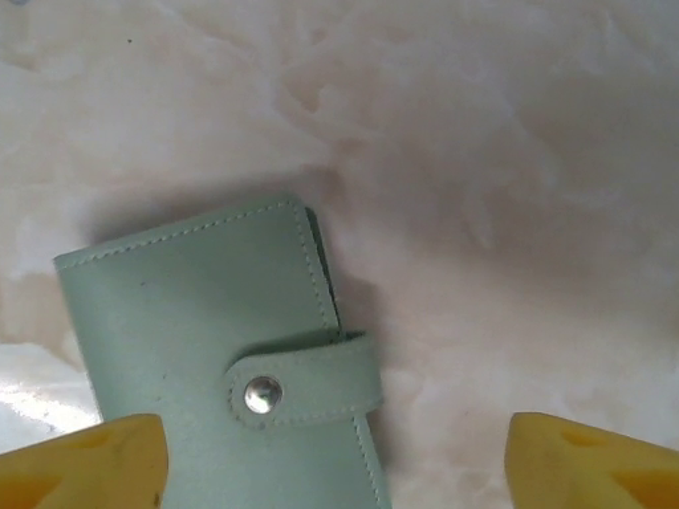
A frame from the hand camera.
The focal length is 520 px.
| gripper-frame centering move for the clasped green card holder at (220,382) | 1.3 in left, 1.0 in down. |
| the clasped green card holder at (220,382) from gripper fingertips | 2.4 in. |
